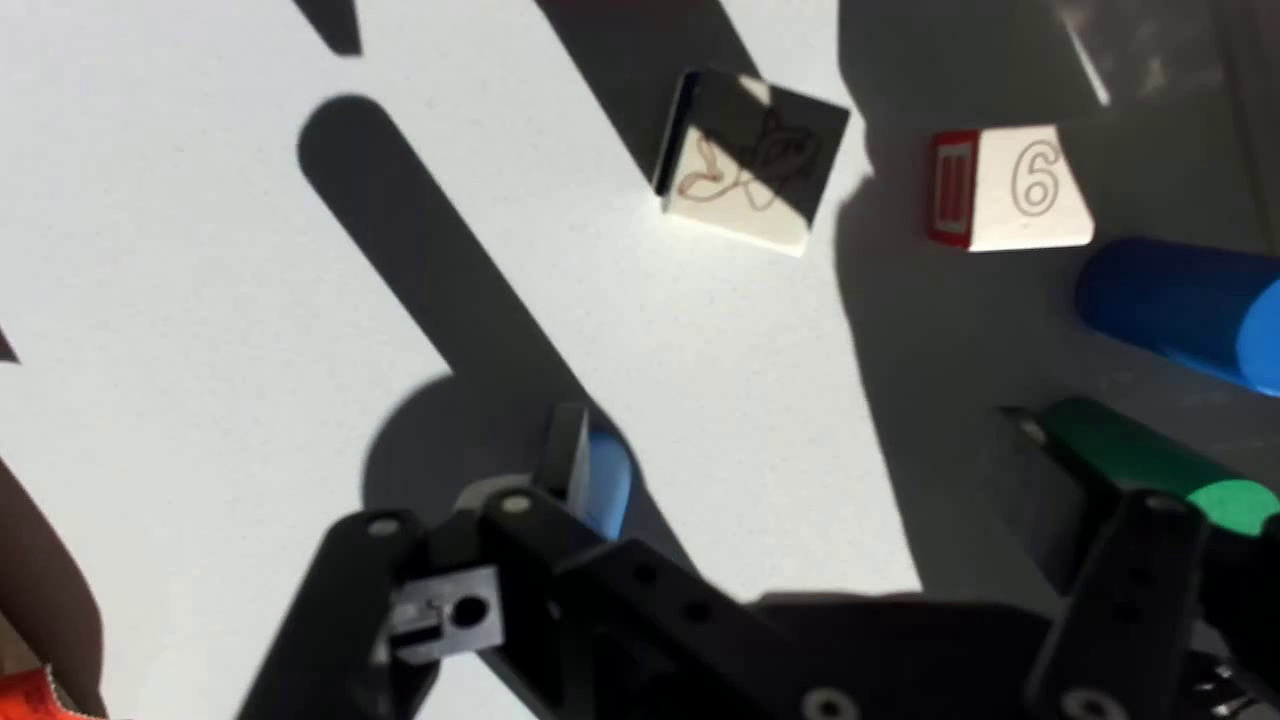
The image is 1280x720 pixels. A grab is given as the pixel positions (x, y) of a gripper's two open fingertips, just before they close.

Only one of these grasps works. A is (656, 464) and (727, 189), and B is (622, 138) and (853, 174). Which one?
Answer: B

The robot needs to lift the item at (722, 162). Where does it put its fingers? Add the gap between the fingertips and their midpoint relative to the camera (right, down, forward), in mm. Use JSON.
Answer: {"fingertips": [[629, 128], [839, 195]], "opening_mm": 53, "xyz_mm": [22, -48, 175]}

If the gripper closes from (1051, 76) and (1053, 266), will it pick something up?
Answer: No

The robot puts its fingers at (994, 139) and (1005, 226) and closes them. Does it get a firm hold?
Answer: No

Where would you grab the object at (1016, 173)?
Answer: [[971, 283], [1010, 85]]

